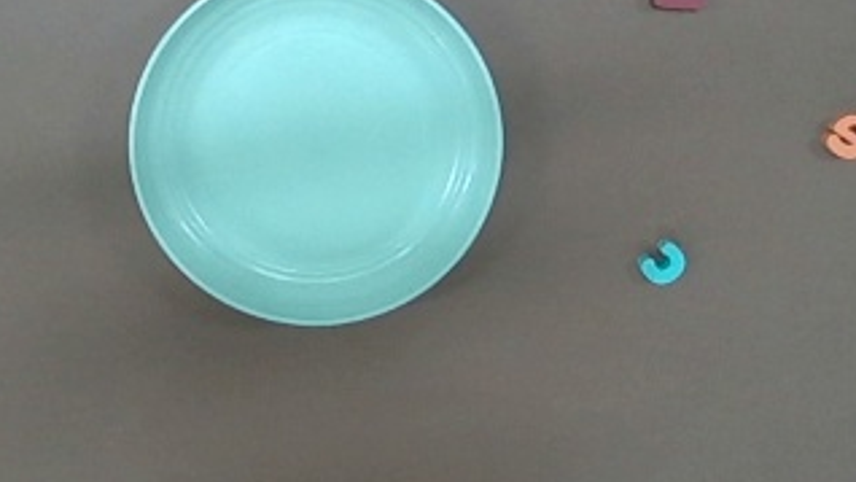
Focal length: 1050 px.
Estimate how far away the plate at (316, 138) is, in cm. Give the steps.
Physical size ≈ 19.8 cm
Edges: (130, 142), (502, 142)
Size in the image = 502 − 130 = 372 px
Distance from the camera = focal length × physical size ÷ size in the image = 1050 × 19.8 ÷ 372 = 55.9 cm
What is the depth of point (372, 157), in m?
0.58
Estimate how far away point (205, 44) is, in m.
0.56
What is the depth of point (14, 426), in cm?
61.1
